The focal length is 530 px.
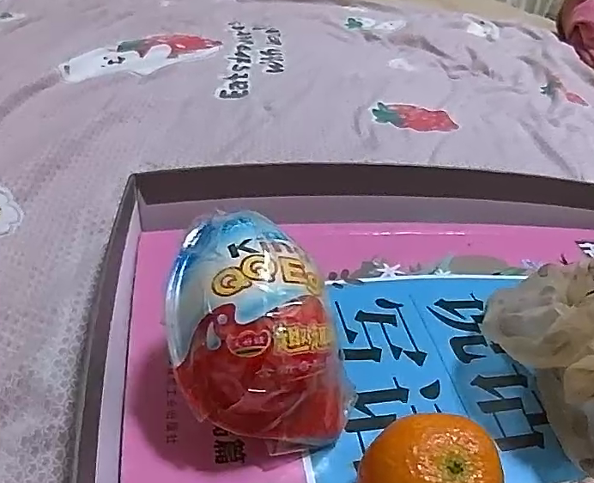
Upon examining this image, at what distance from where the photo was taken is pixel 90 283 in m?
0.217

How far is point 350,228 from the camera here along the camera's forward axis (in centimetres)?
26.8

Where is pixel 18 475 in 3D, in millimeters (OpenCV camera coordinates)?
(-91, 70, 141)

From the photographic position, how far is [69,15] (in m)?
0.650

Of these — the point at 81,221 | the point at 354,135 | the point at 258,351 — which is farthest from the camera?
the point at 354,135

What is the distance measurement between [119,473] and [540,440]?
0.139 m

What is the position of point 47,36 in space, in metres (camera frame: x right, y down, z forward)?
(-0.288, -0.265, 0.558)

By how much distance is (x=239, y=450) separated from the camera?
15.1 centimetres

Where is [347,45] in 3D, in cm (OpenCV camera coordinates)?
(5.5, -22.6, 57.2)

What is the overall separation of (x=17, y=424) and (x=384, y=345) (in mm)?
138

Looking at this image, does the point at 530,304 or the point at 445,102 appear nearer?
the point at 530,304

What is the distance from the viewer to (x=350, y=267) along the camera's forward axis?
0.240m

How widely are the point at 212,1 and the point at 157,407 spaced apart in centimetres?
72.4

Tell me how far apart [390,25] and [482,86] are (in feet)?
0.666

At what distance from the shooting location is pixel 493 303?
0.617ft

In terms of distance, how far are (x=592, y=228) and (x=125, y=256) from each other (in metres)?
0.268

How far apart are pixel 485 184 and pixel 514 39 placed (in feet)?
2.032

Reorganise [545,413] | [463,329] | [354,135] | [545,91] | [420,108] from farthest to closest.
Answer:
1. [545,91]
2. [420,108]
3. [354,135]
4. [463,329]
5. [545,413]

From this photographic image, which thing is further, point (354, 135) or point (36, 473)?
point (354, 135)

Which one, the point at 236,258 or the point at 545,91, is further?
the point at 545,91

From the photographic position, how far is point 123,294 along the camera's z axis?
0.650ft

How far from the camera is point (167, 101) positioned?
1.286 feet

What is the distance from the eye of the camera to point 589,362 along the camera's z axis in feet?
0.471
